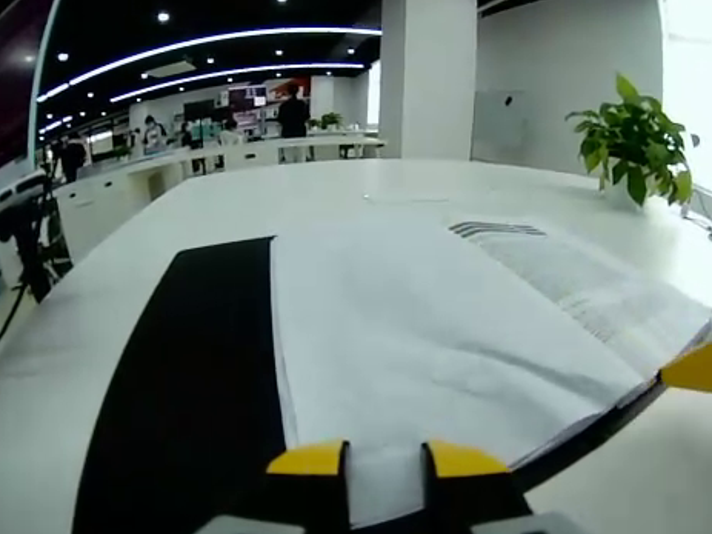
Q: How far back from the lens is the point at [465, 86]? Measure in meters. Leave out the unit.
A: 2.55
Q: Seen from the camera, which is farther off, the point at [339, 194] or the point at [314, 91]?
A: point at [314, 91]
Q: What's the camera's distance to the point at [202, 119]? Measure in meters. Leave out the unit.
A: 4.72
